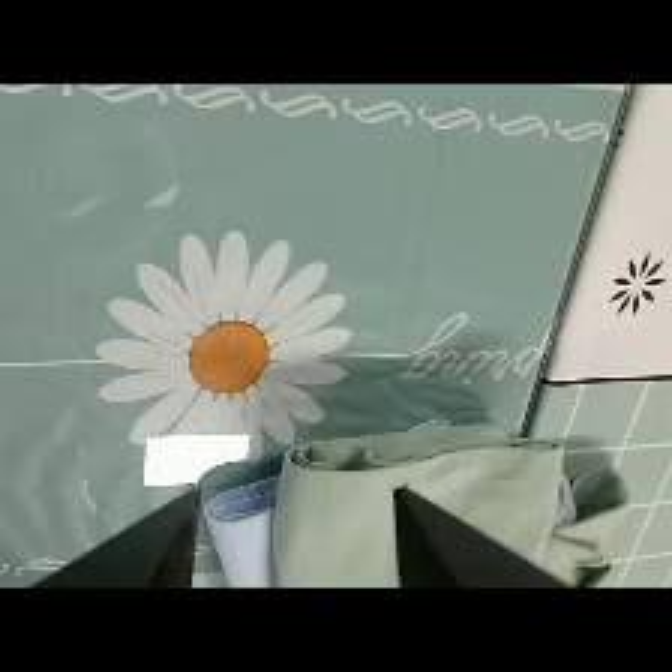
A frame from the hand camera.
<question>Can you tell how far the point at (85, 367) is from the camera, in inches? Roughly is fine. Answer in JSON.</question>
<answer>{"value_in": 12}</answer>
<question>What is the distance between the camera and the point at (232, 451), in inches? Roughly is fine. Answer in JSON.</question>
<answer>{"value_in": 14}</answer>
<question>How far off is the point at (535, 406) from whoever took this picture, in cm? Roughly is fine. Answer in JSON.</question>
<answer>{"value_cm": 39}</answer>
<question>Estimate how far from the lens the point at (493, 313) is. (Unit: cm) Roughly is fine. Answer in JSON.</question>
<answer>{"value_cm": 37}</answer>
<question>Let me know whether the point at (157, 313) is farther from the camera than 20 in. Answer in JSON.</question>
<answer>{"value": false}</answer>
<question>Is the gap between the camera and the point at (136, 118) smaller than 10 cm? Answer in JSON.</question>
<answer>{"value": false}</answer>
